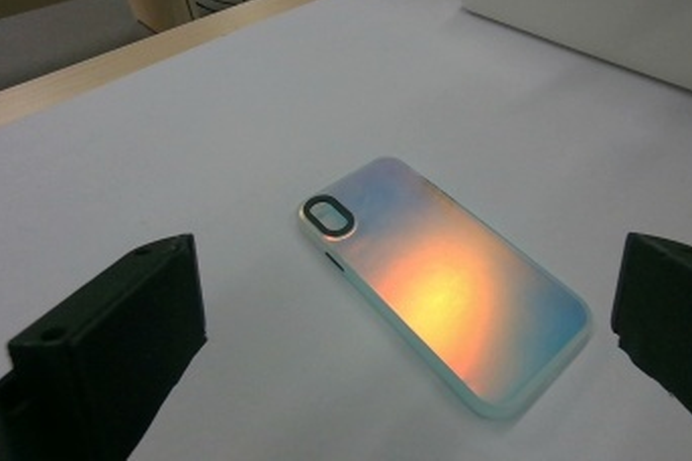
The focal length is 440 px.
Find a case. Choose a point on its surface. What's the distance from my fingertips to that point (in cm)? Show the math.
Where the fingertips would meet: at (409, 247), depth ≈ 11.4 cm
Case: at (444, 284), depth ≈ 21.8 cm
Forward = object depth - fingertip depth = 21.8 - 11.4 = 10.4 cm
Right of the fingertips ≈ 2.6 cm
Down from the fingertips ≈ 2.5 cm
Distance = sqrt(forward^2 + right^2 + down^2) = sqrt(10.4^2 + 2.6^2 + 2.5^2) = 11.0 cm
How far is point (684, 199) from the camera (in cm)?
26.1
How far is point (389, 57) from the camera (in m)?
0.376
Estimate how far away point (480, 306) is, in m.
0.210
